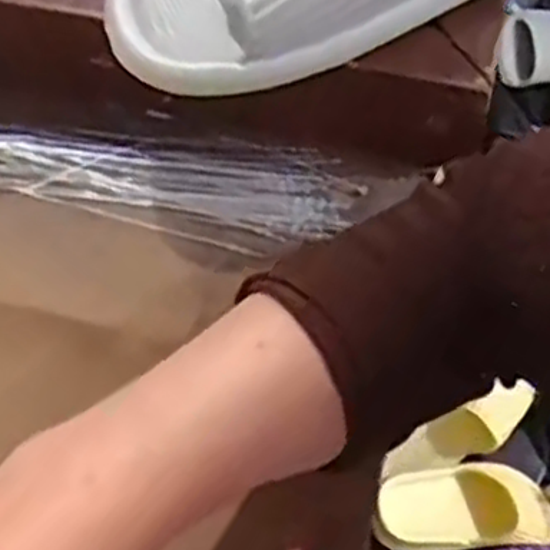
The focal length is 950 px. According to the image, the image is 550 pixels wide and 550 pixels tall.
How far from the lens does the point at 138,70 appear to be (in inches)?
15.87

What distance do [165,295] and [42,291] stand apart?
5.7 centimetres

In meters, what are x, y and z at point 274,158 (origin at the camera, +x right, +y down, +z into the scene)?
(0.000, -0.058, 0.468)

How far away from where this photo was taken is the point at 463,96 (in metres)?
0.416

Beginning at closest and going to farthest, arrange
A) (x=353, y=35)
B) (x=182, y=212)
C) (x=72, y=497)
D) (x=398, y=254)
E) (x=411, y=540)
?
1. (x=72, y=497)
2. (x=398, y=254)
3. (x=353, y=35)
4. (x=182, y=212)
5. (x=411, y=540)

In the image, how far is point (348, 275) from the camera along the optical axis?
348 mm

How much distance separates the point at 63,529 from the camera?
269mm

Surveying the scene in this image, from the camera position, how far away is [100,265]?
17.44 inches

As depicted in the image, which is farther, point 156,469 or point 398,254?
point 398,254

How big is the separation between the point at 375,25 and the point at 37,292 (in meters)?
0.194

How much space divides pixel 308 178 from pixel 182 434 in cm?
20.1

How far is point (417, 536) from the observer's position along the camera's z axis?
1.046 meters

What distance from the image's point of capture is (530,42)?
1.376m

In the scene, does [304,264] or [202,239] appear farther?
[202,239]

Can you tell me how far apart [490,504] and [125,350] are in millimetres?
732

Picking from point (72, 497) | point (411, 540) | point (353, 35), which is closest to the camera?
point (72, 497)

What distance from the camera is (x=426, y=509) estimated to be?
1054 millimetres

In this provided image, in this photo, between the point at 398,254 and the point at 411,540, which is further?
the point at 411,540

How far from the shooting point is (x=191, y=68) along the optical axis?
400mm

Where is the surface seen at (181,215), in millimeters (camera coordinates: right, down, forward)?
(-45, -28, 452)

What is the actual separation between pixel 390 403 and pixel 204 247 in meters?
0.133

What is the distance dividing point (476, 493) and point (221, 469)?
0.821 meters

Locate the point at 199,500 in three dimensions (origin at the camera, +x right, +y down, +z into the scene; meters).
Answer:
(-0.022, 0.067, 0.287)
